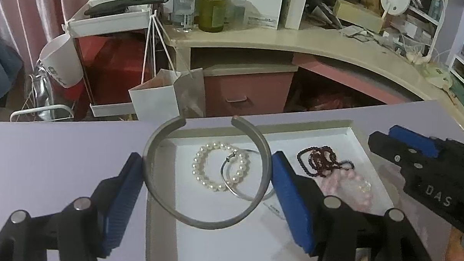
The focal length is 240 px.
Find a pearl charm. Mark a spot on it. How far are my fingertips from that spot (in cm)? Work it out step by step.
Where the fingertips would meet: pixel (207, 160), depth: about 13.1 cm
Pearl charm: pixel (199, 162), depth: about 28.3 cm
Ahead = object depth - fingertip depth = 28.3 - 13.1 = 15.2 cm
Right of the fingertips: about -1.0 cm
Down from the fingertips: about 4.3 cm
Total distance = sqrt(ahead^2 + right^2 + down^2) = sqrt(15.2^2 + (-1.0)^2 + 4.3^2) = 15.8 cm
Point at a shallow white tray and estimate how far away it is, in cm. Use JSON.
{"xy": [184, 256], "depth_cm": 19.3}
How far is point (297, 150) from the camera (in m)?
0.304
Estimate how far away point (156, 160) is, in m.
0.280
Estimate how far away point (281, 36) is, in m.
0.669
